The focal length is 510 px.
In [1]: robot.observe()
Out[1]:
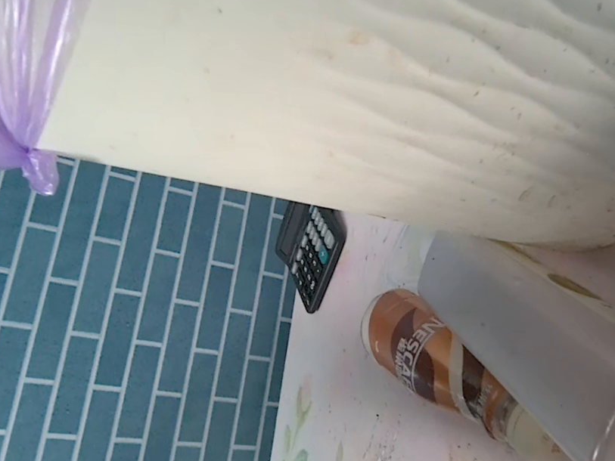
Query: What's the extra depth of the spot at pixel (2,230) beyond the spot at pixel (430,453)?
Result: approximately 35.8 cm
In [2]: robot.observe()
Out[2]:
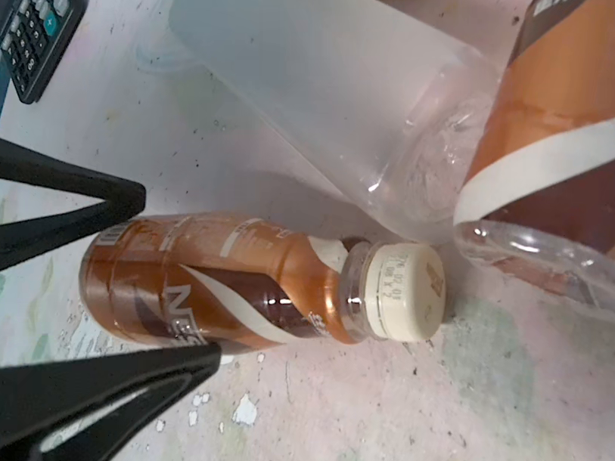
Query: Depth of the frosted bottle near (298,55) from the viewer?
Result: approximately 18.6 cm
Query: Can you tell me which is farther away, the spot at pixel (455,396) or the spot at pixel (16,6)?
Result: the spot at pixel (16,6)
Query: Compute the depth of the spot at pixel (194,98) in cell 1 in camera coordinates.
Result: approximately 16.8 cm
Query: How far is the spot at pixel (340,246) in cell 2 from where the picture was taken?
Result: approximately 17.1 cm
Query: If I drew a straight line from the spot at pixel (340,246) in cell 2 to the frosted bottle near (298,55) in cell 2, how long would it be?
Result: approximately 6.7 cm
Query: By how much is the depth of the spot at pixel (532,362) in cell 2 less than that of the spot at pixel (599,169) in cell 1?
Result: 4.2 cm
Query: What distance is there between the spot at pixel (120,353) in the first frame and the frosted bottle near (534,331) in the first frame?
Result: approximately 66.0 cm
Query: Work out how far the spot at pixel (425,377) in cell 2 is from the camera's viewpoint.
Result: approximately 18.8 cm
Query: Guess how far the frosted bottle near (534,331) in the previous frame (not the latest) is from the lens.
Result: approximately 23.1 cm
